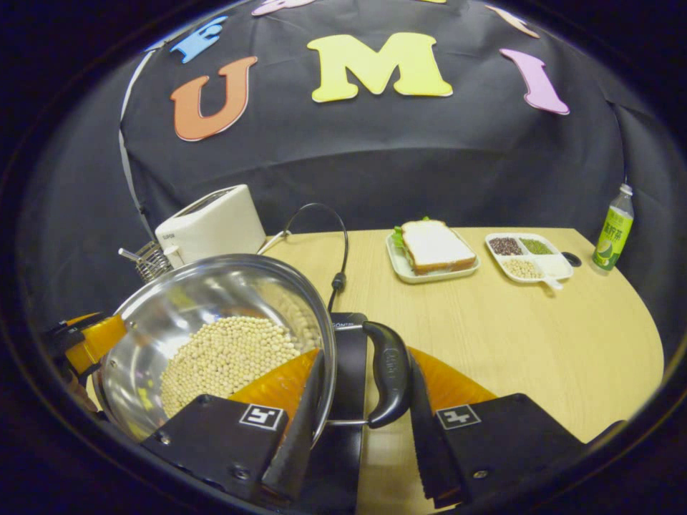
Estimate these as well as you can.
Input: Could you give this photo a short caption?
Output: Gripper at a metal pot on a table with food
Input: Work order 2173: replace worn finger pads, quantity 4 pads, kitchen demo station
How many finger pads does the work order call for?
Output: 4 pads
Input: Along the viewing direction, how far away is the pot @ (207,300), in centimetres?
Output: 23.7
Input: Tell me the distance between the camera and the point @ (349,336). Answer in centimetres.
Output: 21.6
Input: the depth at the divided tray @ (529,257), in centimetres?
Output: 31.9
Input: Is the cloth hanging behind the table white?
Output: No, the cloth behind the table is black.
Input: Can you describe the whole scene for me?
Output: A gripper with orange and black fingers reaches over a light wooden table, next to a shiny metal pot holding many small pale beans or beads. Further back are a white toaster, a sandwich on a plate, a white sectioned dish and a bottle with a green label. Large colorful letters hang on a black cloth behind the table.
